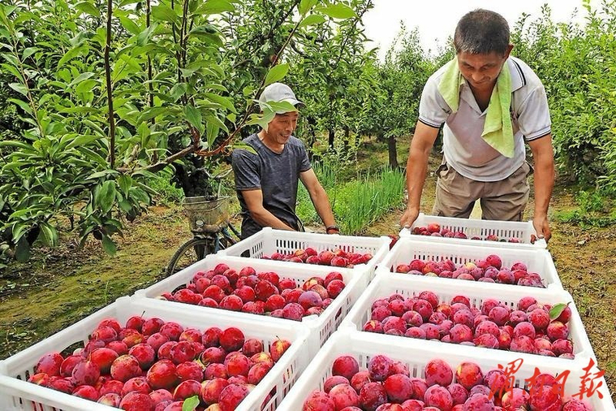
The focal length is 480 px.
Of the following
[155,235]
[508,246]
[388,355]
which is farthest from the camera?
[155,235]

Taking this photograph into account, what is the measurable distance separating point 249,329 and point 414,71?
9.21m

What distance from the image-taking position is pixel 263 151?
255 centimetres

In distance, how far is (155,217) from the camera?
5934 millimetres

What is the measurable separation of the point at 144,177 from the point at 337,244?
2.85ft

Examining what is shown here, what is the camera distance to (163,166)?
1436 mm

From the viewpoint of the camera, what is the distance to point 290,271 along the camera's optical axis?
5.57 feet

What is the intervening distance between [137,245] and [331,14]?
14.1ft

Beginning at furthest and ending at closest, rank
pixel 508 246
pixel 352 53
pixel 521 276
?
1. pixel 352 53
2. pixel 508 246
3. pixel 521 276

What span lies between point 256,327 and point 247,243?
0.81 m

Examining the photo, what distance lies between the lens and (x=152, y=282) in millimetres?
3883

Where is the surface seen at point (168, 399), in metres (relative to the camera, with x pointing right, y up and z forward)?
(-0.30, -0.41, 1.02)

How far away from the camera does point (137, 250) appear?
4836mm

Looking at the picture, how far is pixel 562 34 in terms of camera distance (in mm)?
7270

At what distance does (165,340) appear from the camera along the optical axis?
125cm

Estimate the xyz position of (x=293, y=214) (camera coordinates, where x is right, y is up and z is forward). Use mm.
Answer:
(-84, -54, 2742)

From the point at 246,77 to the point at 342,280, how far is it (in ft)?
6.26

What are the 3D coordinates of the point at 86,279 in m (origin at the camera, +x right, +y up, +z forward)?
(-1.91, -0.63, 4.11)

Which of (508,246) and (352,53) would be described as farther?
(352,53)

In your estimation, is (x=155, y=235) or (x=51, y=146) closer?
(x=51, y=146)

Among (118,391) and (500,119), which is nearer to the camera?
(118,391)

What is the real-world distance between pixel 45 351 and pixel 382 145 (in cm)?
970

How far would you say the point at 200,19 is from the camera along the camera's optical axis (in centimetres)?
121
